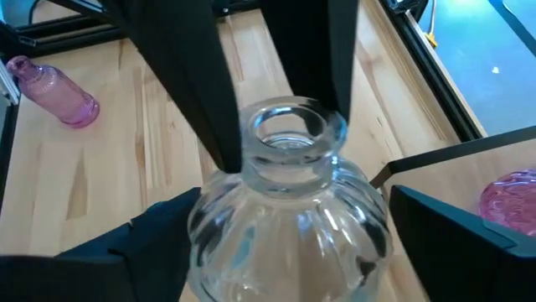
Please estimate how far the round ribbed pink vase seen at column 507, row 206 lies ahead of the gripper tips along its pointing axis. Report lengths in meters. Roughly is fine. approx. 0.08 m
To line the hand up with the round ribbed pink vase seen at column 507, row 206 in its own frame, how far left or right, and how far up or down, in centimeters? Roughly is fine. right by 17 cm, down by 6 cm
